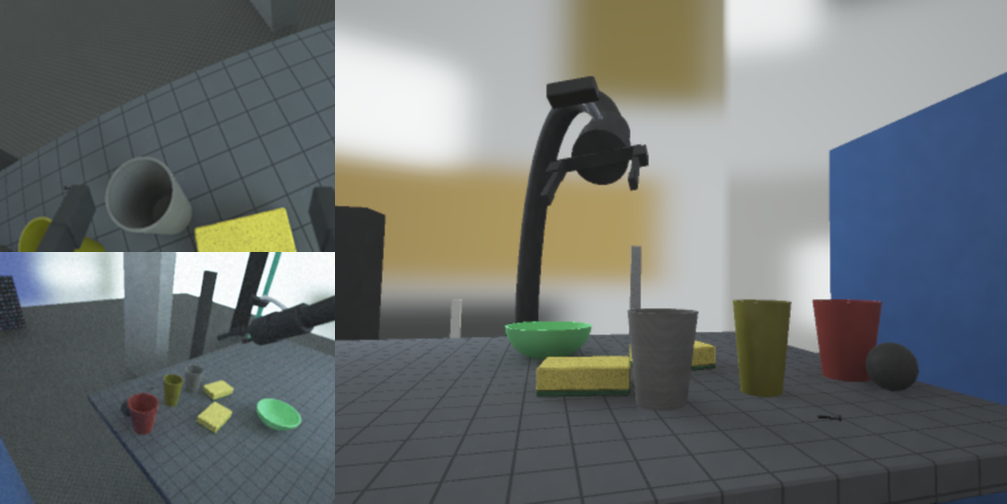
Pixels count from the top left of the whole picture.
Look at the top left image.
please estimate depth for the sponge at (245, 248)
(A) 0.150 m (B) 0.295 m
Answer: (B) 0.295 m
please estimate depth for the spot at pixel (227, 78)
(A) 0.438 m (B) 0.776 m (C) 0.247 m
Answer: (A) 0.438 m
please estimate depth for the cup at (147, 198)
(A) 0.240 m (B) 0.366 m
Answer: (B) 0.366 m
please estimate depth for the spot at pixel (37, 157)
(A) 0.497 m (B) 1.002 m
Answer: (A) 0.497 m
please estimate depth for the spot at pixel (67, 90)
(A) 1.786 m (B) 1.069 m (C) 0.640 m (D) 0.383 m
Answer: (A) 1.786 m
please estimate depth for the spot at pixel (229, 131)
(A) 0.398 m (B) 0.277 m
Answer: (A) 0.398 m
